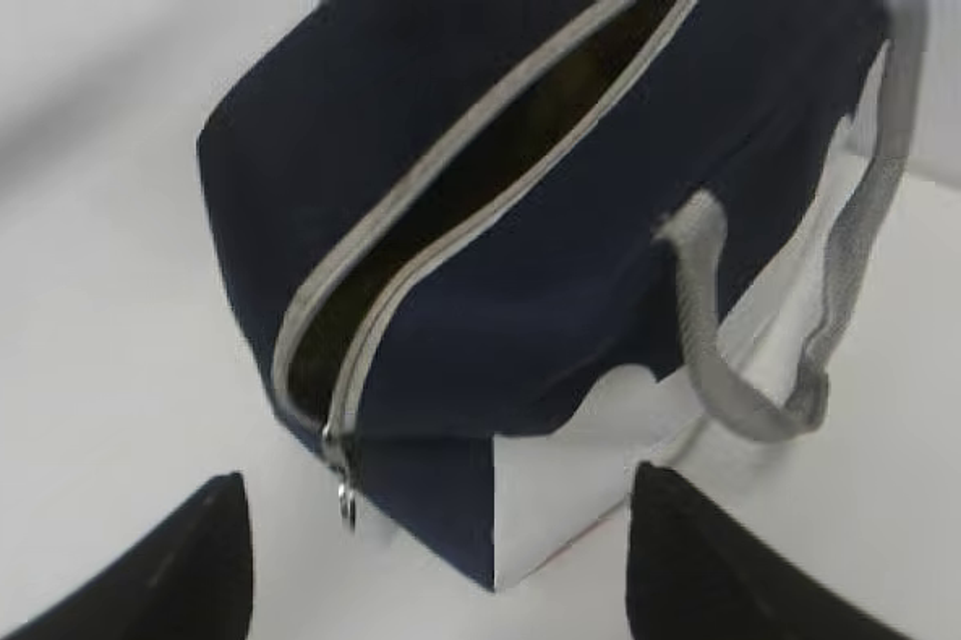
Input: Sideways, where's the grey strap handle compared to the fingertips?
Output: 6.3 centimeters right.
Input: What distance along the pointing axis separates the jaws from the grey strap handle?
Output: 8.4 centimeters.
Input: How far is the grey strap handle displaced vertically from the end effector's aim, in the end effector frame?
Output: 2.2 centimeters up.
